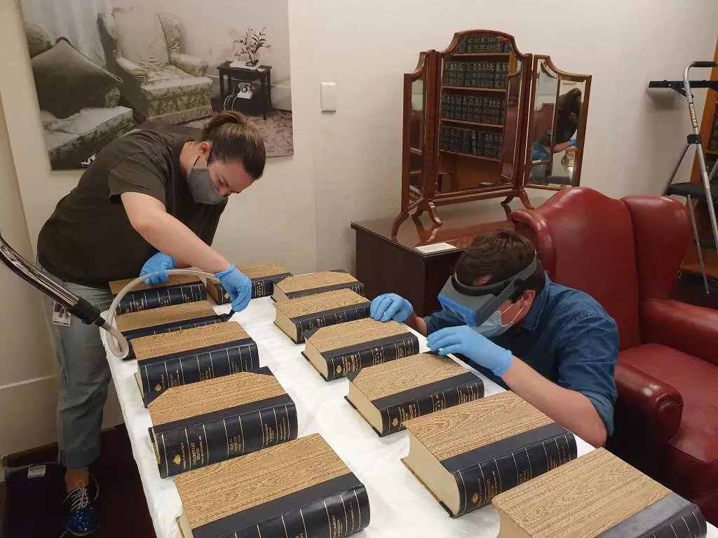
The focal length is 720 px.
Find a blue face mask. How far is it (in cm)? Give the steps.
Position in the image: (496, 324)
Endpoints: (477, 332), (522, 309)
Span in the image = sqrt((522 - 477)**2 + (332 - 309)**2) = 51 px
True span ~ 12.1 cm
Depth = focal length * true span / span in the image = 720 * 12.1 / 51 = 170.8 cm
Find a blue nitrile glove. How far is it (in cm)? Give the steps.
Position in the image: (471, 348)
Endpoints: (430, 333), (510, 362)
Span in the image = sqrt((510 - 430)**2 + (362 - 333)**2) = 85 px
True span ~ 18.5 cm
Depth = focal length * true span / span in the image = 720 * 18.5 / 85 = 156.7 cm
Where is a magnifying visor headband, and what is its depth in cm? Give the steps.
Position in the image: (483, 295)
Endpoints: (444, 307), (535, 271)
Span in the image = sqrt((535 - 444)**2 + (307 - 271)**2) = 98 px
True span ~ 22.3 cm
Depth = focal length * true span / span in the image = 720 * 22.3 / 98 = 163.8 cm
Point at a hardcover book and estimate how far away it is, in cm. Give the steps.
Position in the image: (484, 450)
Endpoints: (406, 464), (572, 434)
Span in the image = sqrt((572 - 406)**2 + (464 - 434)**2) = 169 px
True span ~ 29.7 cm
Depth = focal length * true span / span in the image = 720 * 29.7 / 169 = 126.5 cm
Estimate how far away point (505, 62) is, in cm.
273.0
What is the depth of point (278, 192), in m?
2.659
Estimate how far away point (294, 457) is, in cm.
126.0
